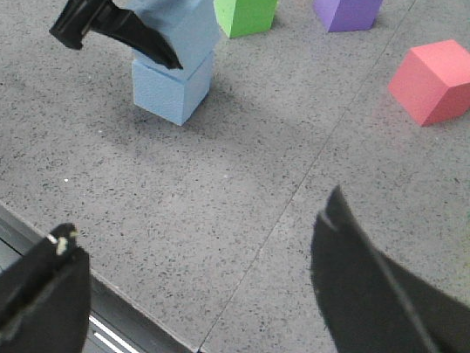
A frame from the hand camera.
The side of the gripper that the block at <430, 84> is on is the right.
The block at <430, 84> is at a depth of 44.4 centimeters.
